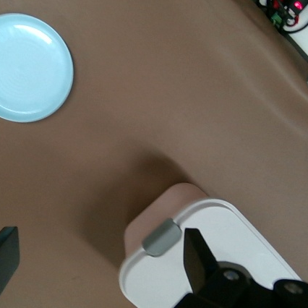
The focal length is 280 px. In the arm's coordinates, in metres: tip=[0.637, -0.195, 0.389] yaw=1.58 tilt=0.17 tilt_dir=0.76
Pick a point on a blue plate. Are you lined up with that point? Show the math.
Blue plate: at (19, 67)
Where the gripper would land: (89, 128)
Gap right in the image ≈ -0.122 m
Gap up in the image ≈ 0.117 m
Image right, in the arm's axes = (cos(yaw), sin(yaw)) = (cos(1.58), sin(1.58)) = (-0.009, 1.000)
Image up, in the arm's axes = (-sin(yaw), cos(yaw)) = (-1.000, -0.009)
Move = gap right × image right + gap up × image up = -0.122 × (-0.009, 1.000) + 0.117 × (-1.000, -0.009) = (-0.116, -0.123) m
Goal = tip + move = (0.637, -0.195) + (-0.116, -0.123) = (0.521, -0.318) m
Length of the move = √((-0.116)² + (-0.123)²) = 0.169 m
Lined up (within 0.02 m)? 0.169 ≥ 0.02, so no
